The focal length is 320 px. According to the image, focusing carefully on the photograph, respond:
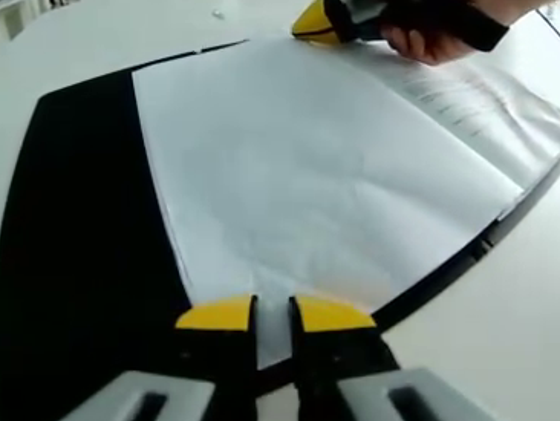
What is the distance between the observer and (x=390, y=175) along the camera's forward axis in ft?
0.567

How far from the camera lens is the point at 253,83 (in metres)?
0.249

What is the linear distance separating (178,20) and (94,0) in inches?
19.96

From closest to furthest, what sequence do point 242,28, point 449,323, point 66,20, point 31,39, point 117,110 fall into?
1. point 449,323
2. point 117,110
3. point 242,28
4. point 31,39
5. point 66,20

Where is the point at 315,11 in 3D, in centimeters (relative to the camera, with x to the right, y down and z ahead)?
(3.6, -19.0, 26.7)

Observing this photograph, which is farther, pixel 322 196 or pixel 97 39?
pixel 97 39

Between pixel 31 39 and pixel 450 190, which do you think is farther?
pixel 31 39

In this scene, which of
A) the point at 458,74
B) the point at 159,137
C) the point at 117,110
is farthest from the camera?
the point at 458,74

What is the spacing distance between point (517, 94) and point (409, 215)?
21.2 cm

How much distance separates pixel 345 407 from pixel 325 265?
85mm

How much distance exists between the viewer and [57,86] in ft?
0.902

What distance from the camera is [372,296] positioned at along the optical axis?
0.428 ft

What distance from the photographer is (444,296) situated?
13.2 cm

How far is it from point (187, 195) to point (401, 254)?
114mm

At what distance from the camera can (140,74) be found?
0.912ft

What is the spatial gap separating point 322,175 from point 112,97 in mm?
206

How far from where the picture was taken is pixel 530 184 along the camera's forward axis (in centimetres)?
16.0

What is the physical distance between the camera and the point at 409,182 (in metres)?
0.168

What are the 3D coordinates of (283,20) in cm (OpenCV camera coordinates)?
(0.7, -26.0, 39.1)

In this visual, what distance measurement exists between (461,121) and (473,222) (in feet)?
0.313

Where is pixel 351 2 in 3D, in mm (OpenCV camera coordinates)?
(66, -183, 240)

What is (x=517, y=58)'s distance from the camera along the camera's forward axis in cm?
34.1

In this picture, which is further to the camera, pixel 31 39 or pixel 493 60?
pixel 31 39
